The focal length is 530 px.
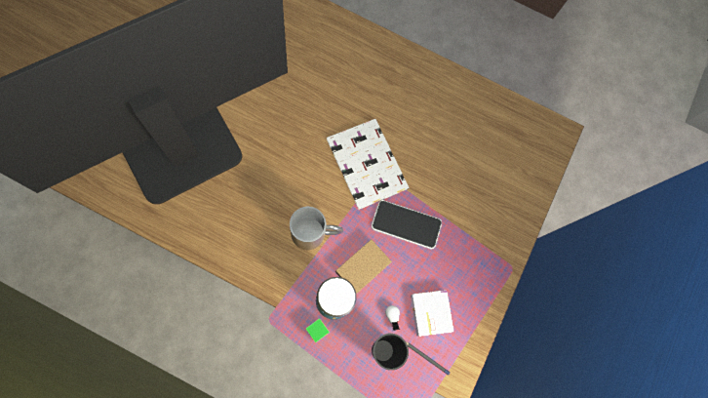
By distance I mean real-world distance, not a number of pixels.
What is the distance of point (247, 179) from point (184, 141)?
0.16 meters

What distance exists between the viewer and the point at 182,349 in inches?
71.09

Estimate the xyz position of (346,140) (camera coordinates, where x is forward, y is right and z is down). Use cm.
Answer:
(115.8, -1.6, -12.6)

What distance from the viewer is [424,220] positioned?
112.6 centimetres

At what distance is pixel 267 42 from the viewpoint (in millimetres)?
925

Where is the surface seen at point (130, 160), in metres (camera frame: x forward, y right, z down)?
(1.104, -0.470, -0.081)

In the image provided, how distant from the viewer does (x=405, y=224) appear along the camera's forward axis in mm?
1120

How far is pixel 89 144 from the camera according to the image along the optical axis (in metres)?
0.91

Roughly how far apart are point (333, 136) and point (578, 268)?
0.83 meters

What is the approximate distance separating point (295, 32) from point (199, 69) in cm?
40.0

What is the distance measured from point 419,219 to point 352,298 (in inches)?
9.93

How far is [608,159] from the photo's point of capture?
2134 mm

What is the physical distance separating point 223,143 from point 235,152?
1.27 inches

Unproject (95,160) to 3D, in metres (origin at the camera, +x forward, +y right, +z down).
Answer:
(0.963, -0.475, -0.071)

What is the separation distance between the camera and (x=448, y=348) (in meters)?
1.07

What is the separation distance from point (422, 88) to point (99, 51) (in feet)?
2.33

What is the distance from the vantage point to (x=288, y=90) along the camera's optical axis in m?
1.19

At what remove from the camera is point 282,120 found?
3.830ft
